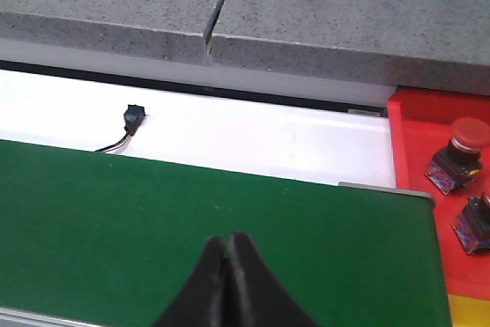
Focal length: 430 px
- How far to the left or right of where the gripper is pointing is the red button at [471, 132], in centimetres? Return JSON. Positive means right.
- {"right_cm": 22.5}
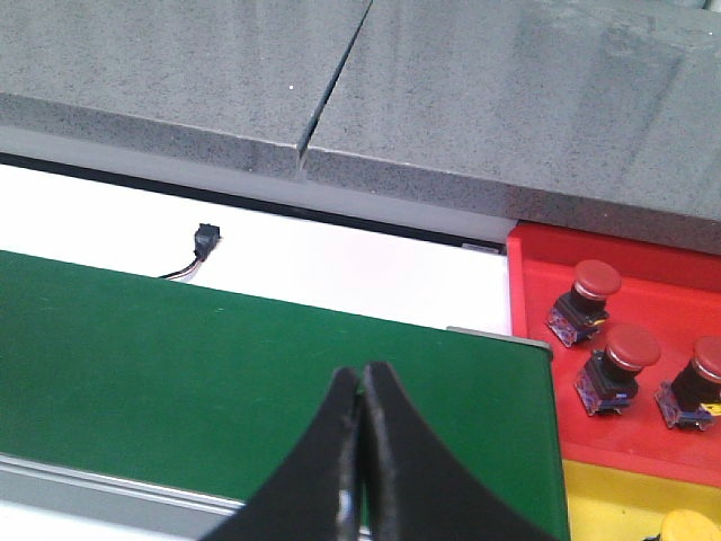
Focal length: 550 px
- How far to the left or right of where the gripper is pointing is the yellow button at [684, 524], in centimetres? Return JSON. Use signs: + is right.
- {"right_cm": 18.1}
